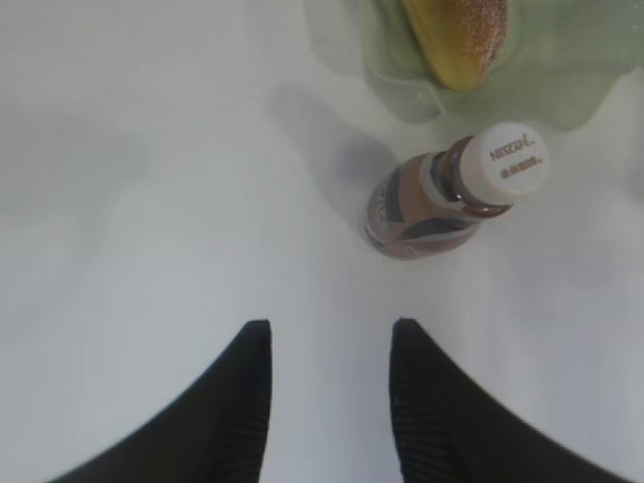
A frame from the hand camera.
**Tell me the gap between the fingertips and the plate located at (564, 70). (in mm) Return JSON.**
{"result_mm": 340}

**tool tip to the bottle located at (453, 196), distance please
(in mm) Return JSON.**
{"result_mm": 126}

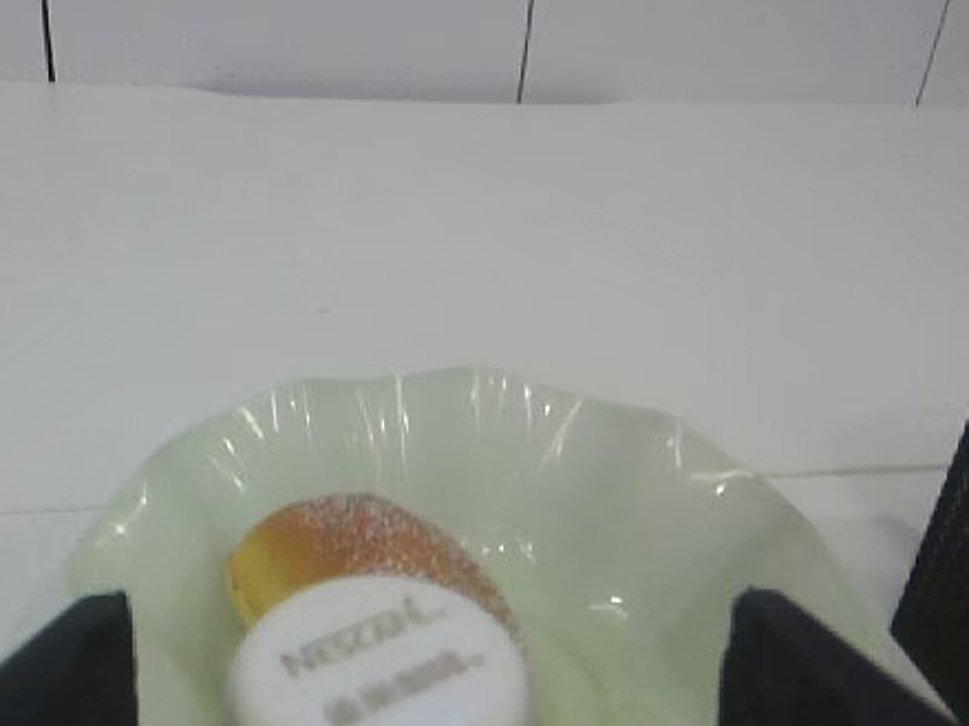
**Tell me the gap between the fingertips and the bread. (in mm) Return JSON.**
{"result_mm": 170}

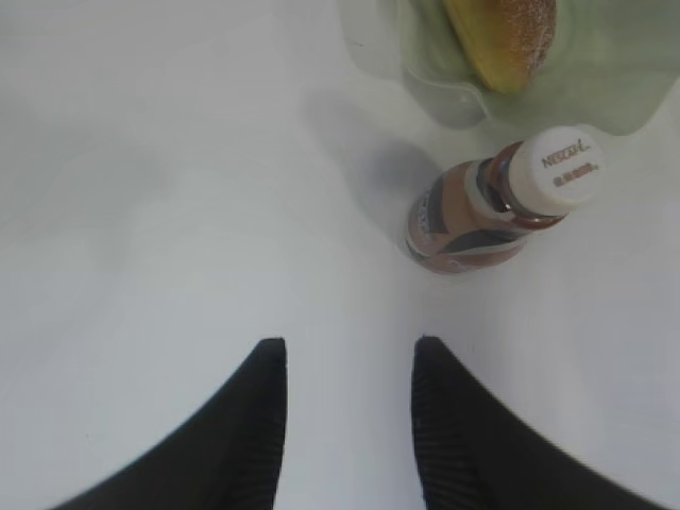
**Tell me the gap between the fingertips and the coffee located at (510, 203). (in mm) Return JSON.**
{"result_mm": 125}

